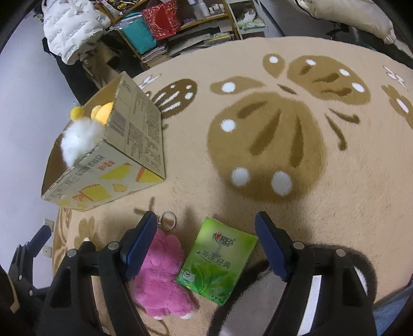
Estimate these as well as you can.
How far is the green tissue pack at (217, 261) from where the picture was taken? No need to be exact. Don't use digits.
thirteen centimetres
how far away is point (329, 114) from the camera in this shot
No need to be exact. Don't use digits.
sixteen centimetres
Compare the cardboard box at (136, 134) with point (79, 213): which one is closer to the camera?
the cardboard box at (136, 134)
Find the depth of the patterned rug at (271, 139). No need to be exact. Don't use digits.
eighteen centimetres
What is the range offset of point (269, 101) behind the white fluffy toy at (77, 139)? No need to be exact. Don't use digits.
eight centimetres
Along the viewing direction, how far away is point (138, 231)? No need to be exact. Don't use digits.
nine centimetres
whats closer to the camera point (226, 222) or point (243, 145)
point (226, 222)
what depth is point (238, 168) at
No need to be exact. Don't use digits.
eighteen centimetres
